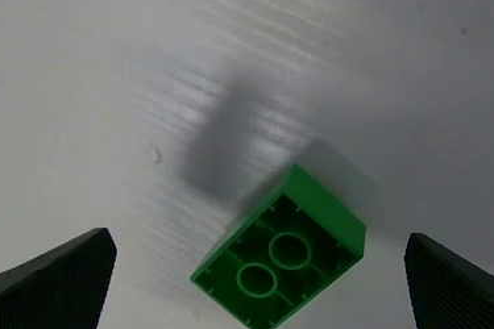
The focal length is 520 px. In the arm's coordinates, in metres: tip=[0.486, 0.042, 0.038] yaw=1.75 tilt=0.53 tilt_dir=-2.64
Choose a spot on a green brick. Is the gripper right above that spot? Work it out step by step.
Green brick: at (301, 240)
Spot straight below the gripper: (263, 226)
Offset right in the image ≈ 0.011 m
Offset up in the image ≈ -0.006 m
Image right, in the arm's axes = (cos(yaw), sin(yaw)) = (cos(1.75), sin(1.75)) = (-0.178, 0.984)
Image up, in the arm's axes = (-sin(yaw), cos(yaw)) = (-0.984, -0.178)
Move = offset right × image right + offset up × image up = 0.011 × (-0.178, 0.984) + (-0.006) × (-0.984, -0.178) = (0.004, 0.012) m
Goal = tip + move = (0.486, 0.042) + (0.004, 0.012) = (0.490, 0.054) m
Length of the move = √(0.004² + 0.012²) = 0.013 m
Lined up (within 0.02 m)? 0.013 < 0.02, so yes
